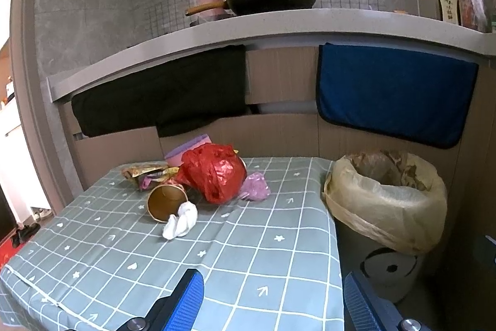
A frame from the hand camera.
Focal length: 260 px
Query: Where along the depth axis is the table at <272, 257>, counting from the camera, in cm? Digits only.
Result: 32.2
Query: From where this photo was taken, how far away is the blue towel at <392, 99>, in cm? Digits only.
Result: 47.7
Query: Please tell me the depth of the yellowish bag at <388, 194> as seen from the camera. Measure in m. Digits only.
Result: 0.381
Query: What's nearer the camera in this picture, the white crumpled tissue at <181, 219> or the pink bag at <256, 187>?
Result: white crumpled tissue
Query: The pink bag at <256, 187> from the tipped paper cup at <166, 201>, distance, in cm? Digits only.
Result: 15.3
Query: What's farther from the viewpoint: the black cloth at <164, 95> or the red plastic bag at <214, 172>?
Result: black cloth
